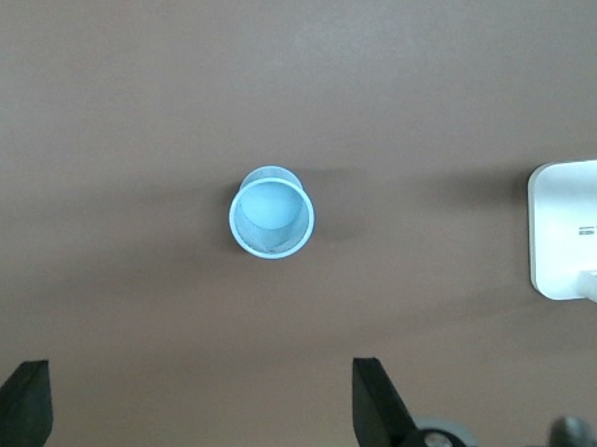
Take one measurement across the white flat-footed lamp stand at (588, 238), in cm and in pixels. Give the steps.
True span ≈ 16.2 cm
Endpoints: (582, 162), (594, 302)
Apparent span = √((594 − 582)² + (302 − 162)²) = 141 px
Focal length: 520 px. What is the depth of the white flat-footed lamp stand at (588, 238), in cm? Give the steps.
Depth = focal length × true span / apparent span = 520 × 16.2 / 141 = 59.7 cm
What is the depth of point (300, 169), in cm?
63.5
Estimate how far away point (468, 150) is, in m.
0.617
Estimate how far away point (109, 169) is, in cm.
65.2
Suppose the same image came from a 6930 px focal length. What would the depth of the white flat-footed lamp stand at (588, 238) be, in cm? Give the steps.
Depth = focal length × true span / apparent span = 6930 × 16.2 / 141 = 796.2 cm
